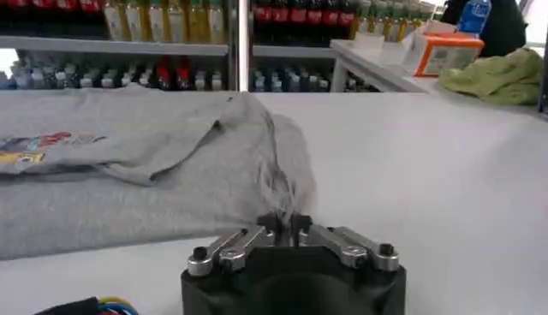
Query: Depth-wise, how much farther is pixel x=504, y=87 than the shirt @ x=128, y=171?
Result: approx. 29.9 centimetres
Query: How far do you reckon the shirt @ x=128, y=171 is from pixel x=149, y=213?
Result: approx. 5.7 centimetres
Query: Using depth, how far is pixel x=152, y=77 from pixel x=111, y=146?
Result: approx. 99.8 centimetres
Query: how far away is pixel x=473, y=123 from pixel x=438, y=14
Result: approx. 109.8 centimetres
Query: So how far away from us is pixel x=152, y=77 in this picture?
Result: approx. 115.2 centimetres
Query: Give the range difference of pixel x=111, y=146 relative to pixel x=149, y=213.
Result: approx. 5.7 centimetres
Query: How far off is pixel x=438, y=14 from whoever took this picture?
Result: approx. 125.6 centimetres
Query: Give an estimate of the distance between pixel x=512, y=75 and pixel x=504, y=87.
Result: approx. 2.6 centimetres
